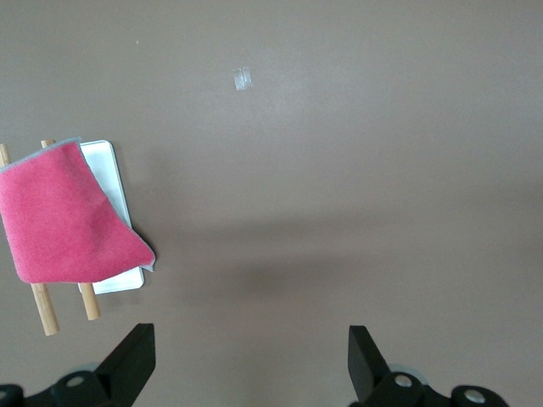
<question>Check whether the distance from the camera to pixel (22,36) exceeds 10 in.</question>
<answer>Yes</answer>
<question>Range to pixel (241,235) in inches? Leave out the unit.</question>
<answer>21.0</answer>
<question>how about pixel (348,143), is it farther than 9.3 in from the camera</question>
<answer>Yes</answer>
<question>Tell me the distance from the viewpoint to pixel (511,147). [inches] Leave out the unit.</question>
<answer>19.8</answer>
